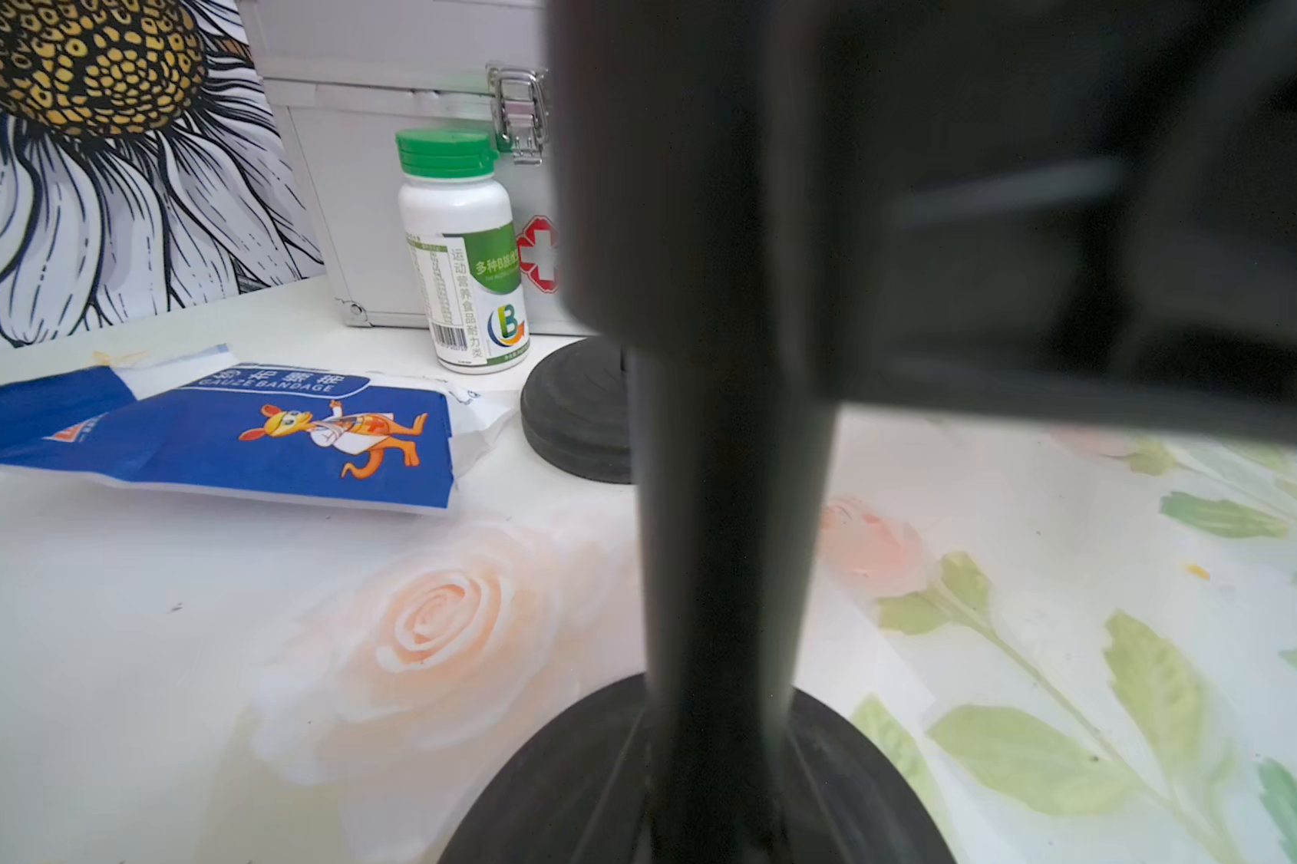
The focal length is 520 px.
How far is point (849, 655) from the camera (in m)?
0.166
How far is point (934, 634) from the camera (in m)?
0.174
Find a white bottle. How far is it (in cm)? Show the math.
Position in the image: (451, 199)
Opposite edges: (412, 258), (515, 238)
Apparent size = sqrt((515 - 412)**2 + (258 - 238)**2) = 105 px
Actual size ~ 5.0 cm
Depth = focal length * actual size / apparent size = 520 * 5.0 / 105 = 24.8 cm
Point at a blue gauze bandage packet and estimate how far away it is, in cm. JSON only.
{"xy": [201, 423], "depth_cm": 18.1}
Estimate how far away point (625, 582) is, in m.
0.183
